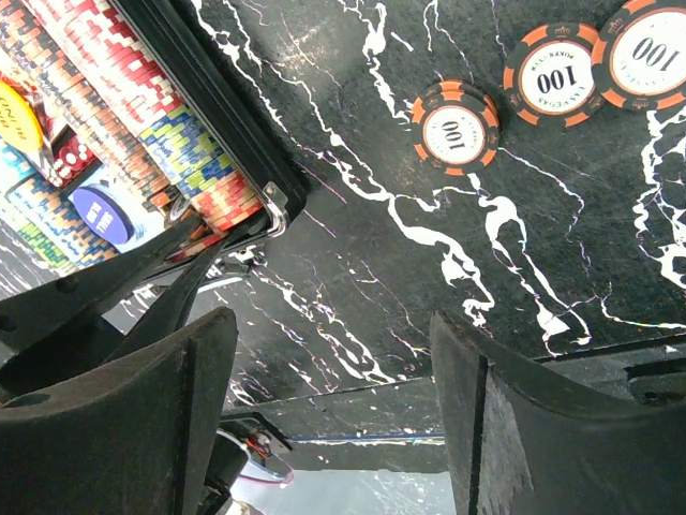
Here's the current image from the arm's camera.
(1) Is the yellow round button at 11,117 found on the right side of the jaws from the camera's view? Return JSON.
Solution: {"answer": false}
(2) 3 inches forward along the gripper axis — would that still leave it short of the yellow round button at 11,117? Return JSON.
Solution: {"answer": true}
